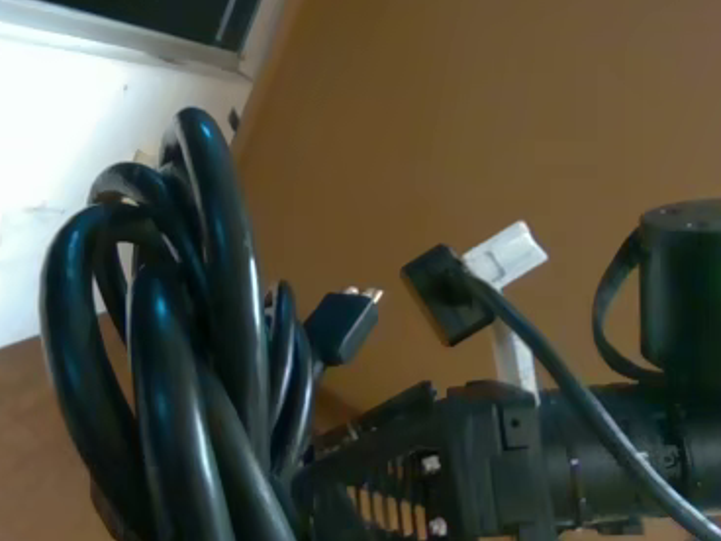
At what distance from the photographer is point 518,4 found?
2.777 ft

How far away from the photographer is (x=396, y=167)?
0.935m

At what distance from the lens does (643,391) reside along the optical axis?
277 mm

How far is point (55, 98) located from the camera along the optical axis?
2.001ft

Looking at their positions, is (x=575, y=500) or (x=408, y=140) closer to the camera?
(x=575, y=500)

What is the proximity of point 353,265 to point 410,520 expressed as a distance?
2.469 ft

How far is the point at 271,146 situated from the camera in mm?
994

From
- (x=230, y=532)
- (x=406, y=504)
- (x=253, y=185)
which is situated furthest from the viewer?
(x=253, y=185)

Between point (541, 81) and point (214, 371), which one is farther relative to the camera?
point (541, 81)

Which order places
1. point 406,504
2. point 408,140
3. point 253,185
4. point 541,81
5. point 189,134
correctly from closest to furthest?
point 189,134
point 406,504
point 541,81
point 408,140
point 253,185

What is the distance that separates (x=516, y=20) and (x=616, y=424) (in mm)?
707

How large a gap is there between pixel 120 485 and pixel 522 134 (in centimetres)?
86.0

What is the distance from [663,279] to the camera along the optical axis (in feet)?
0.850

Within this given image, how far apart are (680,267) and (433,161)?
26.76 inches

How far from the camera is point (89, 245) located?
8.4 centimetres

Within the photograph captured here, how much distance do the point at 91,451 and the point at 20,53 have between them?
23.14 inches

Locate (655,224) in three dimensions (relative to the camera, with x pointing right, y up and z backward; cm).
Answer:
(11.3, 1.8, -26.2)

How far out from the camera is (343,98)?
944mm

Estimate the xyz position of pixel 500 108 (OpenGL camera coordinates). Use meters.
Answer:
(0.182, 0.214, -0.877)

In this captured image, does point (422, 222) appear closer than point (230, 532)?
No

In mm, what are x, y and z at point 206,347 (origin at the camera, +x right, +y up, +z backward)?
(-20, -10, -81)

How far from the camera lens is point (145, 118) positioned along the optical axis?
0.762 meters

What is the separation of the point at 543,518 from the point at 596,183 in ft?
2.262
